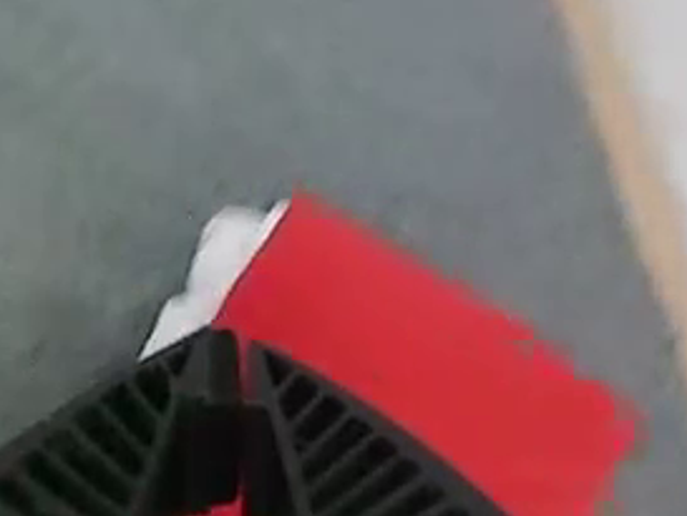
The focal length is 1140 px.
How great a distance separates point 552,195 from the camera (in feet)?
1.864

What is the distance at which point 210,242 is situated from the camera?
1.402 feet

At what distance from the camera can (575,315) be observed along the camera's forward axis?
537 mm

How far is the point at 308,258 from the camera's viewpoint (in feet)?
1.373

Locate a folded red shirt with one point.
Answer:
(434, 421)

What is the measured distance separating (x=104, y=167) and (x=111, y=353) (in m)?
0.078

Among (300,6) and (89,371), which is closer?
(89,371)

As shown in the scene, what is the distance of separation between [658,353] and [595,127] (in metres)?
0.127

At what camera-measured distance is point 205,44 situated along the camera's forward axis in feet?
1.628

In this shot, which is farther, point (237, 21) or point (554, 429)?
point (237, 21)

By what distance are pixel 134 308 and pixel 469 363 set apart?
0.406 feet

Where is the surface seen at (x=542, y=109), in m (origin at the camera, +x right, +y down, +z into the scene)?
(0.103, -0.077, 0.592)

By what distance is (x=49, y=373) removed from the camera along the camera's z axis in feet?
1.290

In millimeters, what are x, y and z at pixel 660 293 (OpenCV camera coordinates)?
(157, 17, 579)

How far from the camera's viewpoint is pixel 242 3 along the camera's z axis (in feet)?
1.700

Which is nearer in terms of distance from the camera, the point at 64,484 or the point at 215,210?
the point at 64,484

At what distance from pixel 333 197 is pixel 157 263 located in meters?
0.094

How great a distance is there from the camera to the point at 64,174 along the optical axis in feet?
1.417
